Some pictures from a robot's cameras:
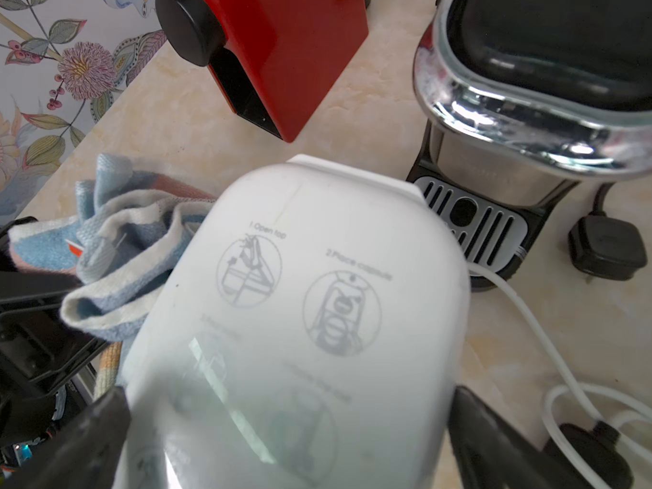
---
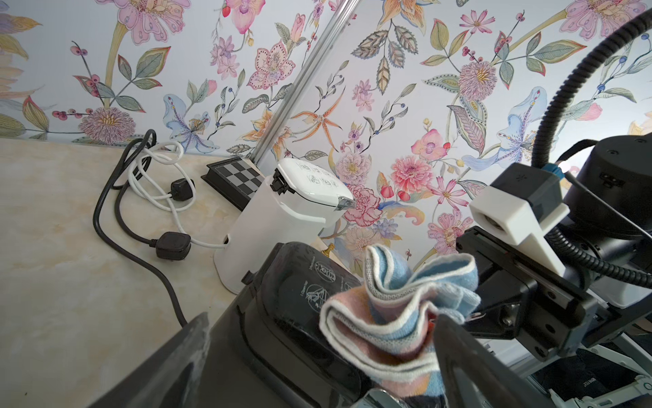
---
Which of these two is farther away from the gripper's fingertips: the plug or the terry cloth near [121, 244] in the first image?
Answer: the plug
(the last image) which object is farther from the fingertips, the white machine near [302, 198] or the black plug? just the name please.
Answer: the black plug
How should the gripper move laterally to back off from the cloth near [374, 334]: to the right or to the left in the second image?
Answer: left
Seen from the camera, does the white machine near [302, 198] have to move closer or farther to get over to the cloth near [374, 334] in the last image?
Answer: closer
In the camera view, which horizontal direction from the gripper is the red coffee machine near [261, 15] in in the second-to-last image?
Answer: left
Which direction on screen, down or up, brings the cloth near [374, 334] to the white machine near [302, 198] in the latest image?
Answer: up
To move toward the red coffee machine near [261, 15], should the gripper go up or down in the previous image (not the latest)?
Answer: up
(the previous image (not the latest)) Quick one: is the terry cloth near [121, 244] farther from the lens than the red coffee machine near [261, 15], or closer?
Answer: closer
